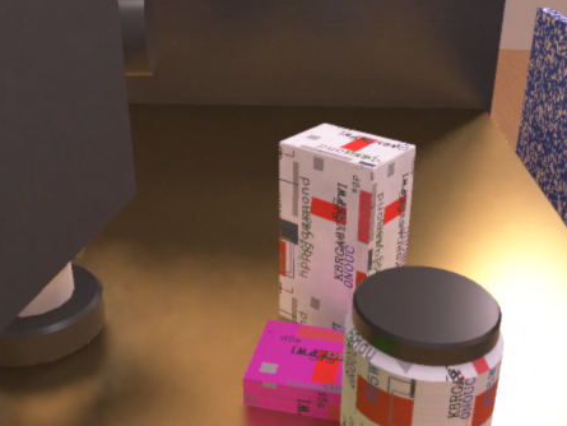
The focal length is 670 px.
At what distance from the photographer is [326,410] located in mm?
498

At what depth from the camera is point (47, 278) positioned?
0.41 meters

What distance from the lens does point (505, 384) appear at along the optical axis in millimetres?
540

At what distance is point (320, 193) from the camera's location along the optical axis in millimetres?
539

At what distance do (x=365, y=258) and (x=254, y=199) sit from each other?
337 mm

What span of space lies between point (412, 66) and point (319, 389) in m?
0.80

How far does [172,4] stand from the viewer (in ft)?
3.77

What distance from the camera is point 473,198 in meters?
0.85

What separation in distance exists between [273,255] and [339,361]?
8.58 inches

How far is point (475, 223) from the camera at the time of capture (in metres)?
0.79

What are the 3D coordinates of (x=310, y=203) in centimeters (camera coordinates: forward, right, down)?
(55.0, 2.2, -0.8)

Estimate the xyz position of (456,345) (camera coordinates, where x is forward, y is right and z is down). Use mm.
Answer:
(353, 89, 68)

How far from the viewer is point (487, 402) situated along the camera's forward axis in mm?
378

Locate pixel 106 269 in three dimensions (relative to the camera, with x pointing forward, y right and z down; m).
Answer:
(0.692, -0.184, 0.059)

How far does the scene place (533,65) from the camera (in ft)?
3.78
